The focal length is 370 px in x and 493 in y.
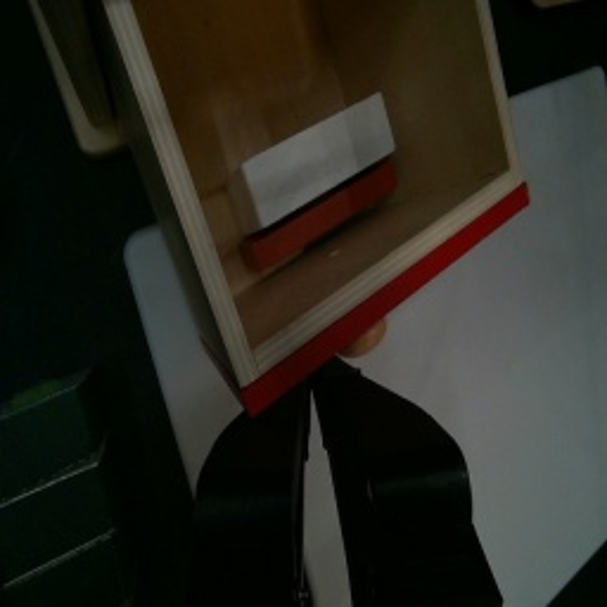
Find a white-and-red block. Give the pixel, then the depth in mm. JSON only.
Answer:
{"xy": [321, 174], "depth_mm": 159}

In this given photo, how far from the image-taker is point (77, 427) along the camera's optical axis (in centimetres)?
13.7

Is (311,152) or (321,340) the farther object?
(311,152)

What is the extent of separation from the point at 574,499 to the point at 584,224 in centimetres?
16.2

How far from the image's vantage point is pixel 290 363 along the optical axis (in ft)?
0.35

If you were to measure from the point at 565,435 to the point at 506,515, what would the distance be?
0.234 ft

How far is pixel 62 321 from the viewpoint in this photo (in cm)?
15.8

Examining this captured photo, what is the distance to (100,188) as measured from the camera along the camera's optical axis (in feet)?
0.53

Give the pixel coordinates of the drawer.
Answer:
(330,216)

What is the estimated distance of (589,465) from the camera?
0.970 feet

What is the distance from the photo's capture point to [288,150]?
15.4 cm

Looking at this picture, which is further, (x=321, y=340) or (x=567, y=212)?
(x=567, y=212)

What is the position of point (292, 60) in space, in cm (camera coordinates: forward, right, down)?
(18.3, -0.6, -9.1)

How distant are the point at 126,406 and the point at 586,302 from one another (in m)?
0.33

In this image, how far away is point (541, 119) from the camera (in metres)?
0.26

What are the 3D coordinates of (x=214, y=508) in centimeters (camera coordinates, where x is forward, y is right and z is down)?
(7.0, -1.7, 2.9)

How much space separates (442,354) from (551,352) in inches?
3.99

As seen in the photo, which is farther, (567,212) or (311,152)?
(567,212)

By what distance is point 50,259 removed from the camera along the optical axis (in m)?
0.16
